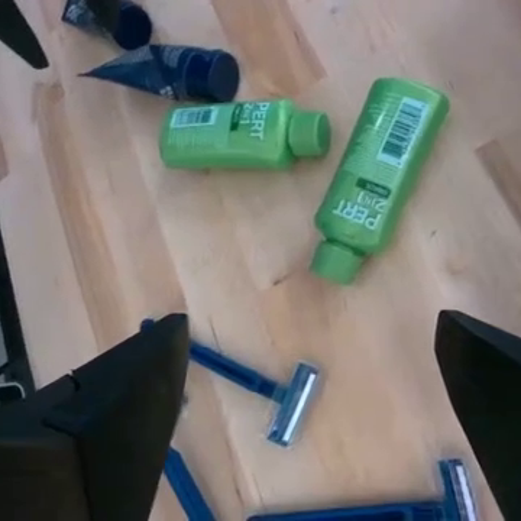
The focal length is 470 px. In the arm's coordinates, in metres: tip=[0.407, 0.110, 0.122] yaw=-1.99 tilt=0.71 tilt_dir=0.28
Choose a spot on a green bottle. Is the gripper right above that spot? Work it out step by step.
Green bottle: at (404, 110)
Spot straight below the gripper: (435, 337)
Gap right in the image ≈ -0.002 m
Gap up in the image ≈ 0.101 m
Image right, in the arm's axes = (cos(yaw), sin(yaw)) = (cos(-1.99), sin(-1.99)) = (-0.407, -0.913)
Image up, in the arm's axes = (-sin(yaw), cos(yaw)) = (0.913, -0.407)
Move = gap right · image right + gap up · image up = -0.002 · (-0.407, -0.913) + 0.101 · (0.913, -0.407) = (0.093, -0.039) m
Goal = tip + move = (0.407, 0.110) + (0.093, -0.039) = (0.500, 0.071) m
Length of the move = √(0.093² + (-0.039)²) = 0.101 m
Lined up (within 0.02 m)? 0.101 ≥ 0.02, so no
